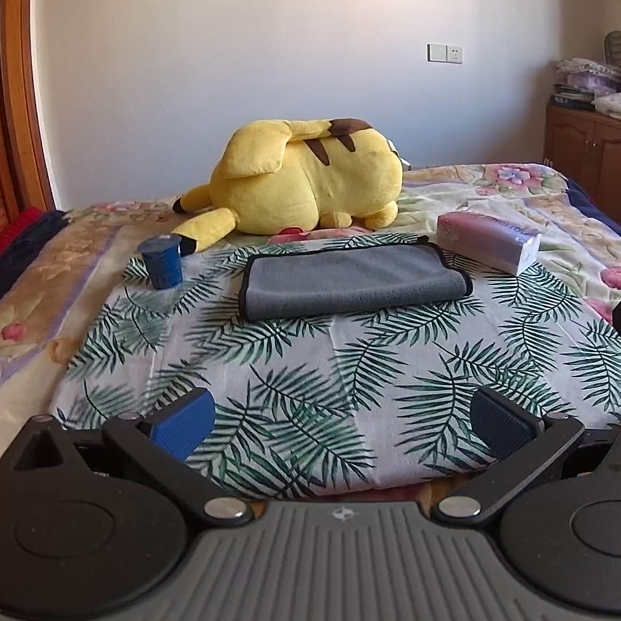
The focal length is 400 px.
Reading the photo right to left like a line of Arabic text, do you come to the dark blue cup before or after the photo's centre?
after
To group a napkin with the dark blue cup, which side of the photo, right or left, should it be placed on?
left
If a reach ended at the yellow plush toy instead of the tissue pack, which way must the arm go to fix it, right or left?
right
To keep a napkin apart from the tissue pack, which side of the photo, right or left, should it be placed on?
left
Suppose the robot's fingers can barely span the yellow plush toy. Would they span the tissue pack?
yes
